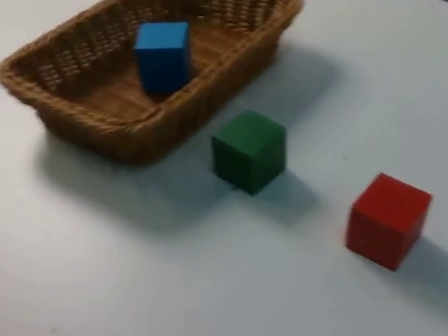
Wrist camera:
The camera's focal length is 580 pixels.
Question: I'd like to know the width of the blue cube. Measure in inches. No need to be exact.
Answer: 2 inches

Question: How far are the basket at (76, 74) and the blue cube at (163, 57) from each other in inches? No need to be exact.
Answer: 4 inches

